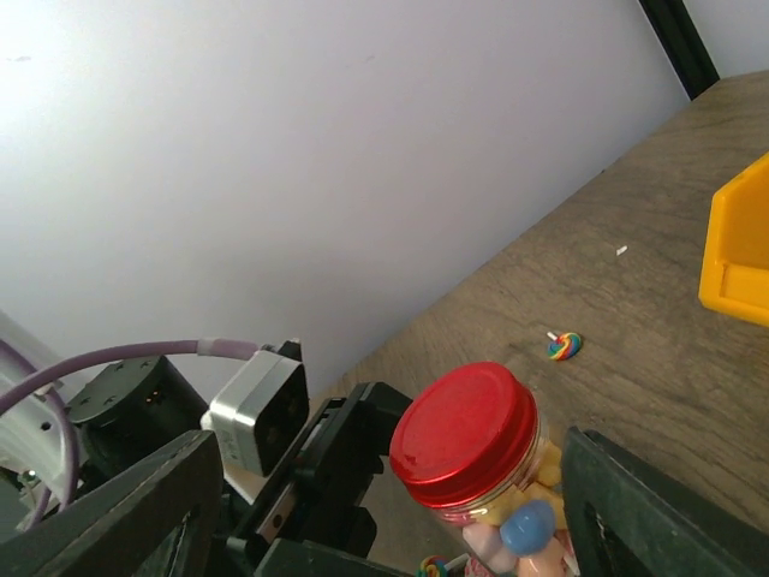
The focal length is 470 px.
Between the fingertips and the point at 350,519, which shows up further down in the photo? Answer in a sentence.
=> In the photo, the point at 350,519 appears further down.
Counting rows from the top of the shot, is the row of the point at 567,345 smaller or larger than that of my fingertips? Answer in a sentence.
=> The row number is smaller for the point at 567,345.
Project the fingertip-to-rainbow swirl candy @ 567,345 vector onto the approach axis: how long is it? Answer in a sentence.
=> It's 9.7in.
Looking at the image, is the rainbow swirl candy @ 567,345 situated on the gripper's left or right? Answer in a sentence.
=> It's right for the rainbow swirl candy @ 567,345.
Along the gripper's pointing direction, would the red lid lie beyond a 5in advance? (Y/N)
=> N.
